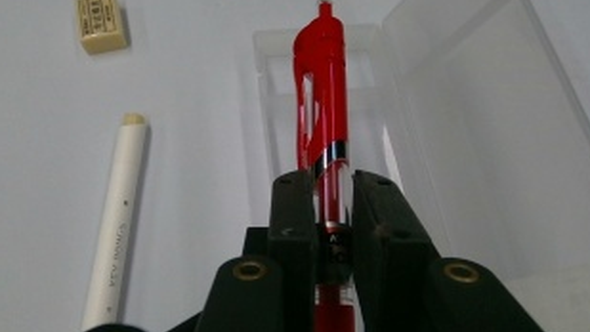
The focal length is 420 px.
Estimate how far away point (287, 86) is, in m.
0.235
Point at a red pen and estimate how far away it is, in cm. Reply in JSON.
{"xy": [319, 56], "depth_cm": 10.7}
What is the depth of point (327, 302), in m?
0.087
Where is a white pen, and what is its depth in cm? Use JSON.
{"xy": [104, 302], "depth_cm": 17.4}
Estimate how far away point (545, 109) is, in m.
0.143
